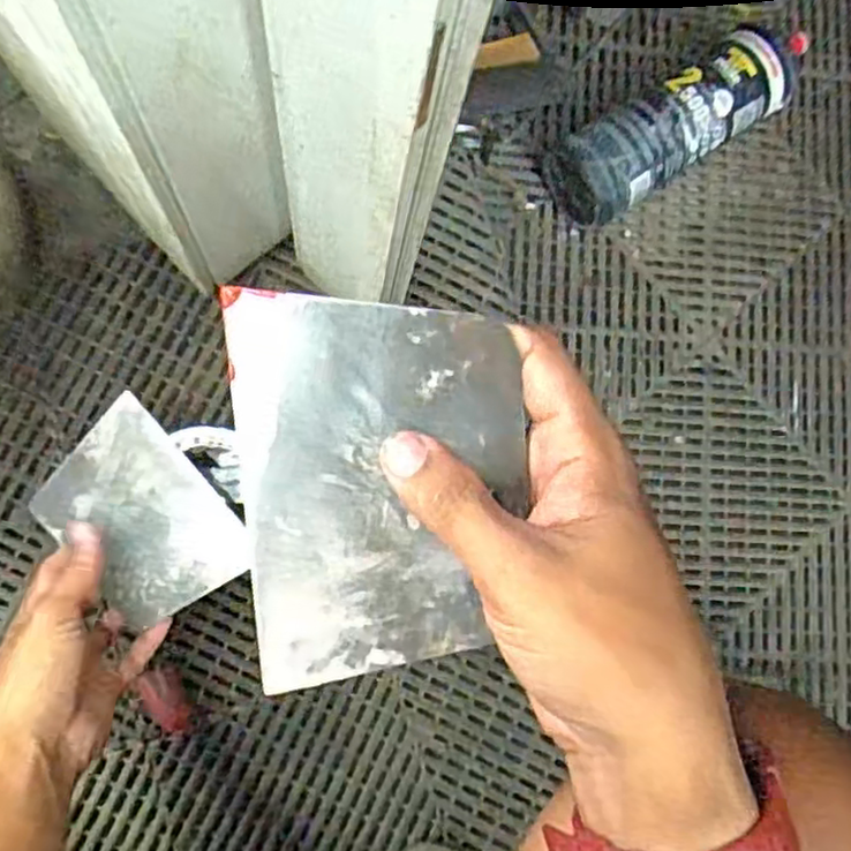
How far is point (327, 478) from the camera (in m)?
0.282
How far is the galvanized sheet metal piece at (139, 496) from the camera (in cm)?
54.8
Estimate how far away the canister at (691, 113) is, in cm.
72.9
